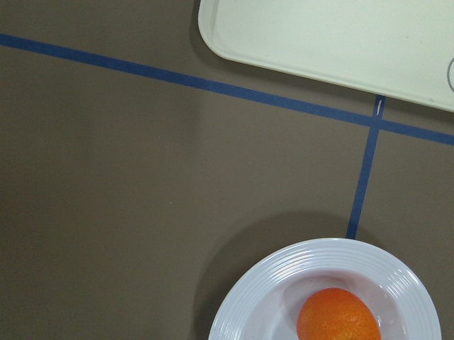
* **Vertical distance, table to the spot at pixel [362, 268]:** 30 mm.
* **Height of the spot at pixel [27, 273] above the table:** 0 mm.
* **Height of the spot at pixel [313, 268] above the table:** 29 mm.
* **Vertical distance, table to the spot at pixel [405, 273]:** 34 mm.
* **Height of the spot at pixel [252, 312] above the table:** 27 mm.
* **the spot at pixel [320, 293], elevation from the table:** 20 mm.
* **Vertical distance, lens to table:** 316 mm.
